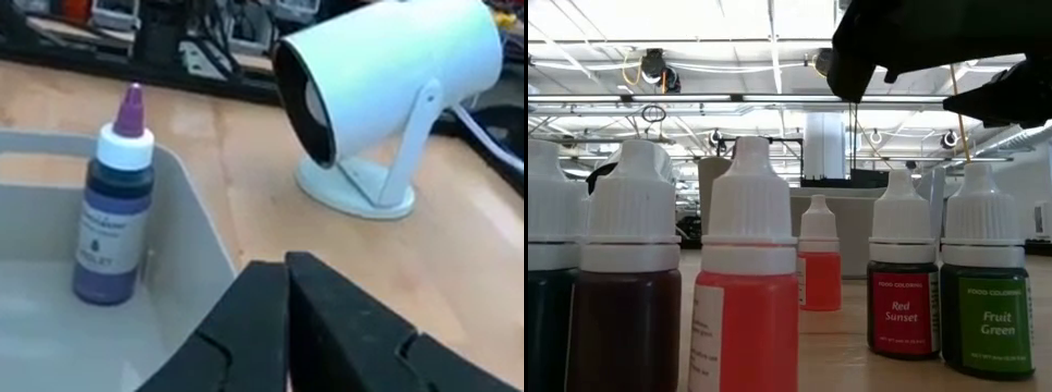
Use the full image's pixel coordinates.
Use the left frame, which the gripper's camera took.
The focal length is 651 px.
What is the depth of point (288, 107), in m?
0.55
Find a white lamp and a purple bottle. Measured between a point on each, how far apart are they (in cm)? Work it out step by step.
White lamp: pixel (389, 85), depth ≈ 46.1 cm
Purple bottle: pixel (114, 210), depth ≈ 32.2 cm
Offset across the image ≈ 19.0 cm
Depth offset = 46.1 - 32.2 = 13.9 cm
Distance = √(offset across the image² + depth offset²) = √(19.0² + 13.9²) = 23.5 cm
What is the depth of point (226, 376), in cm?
6.5
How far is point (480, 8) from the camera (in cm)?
47.5
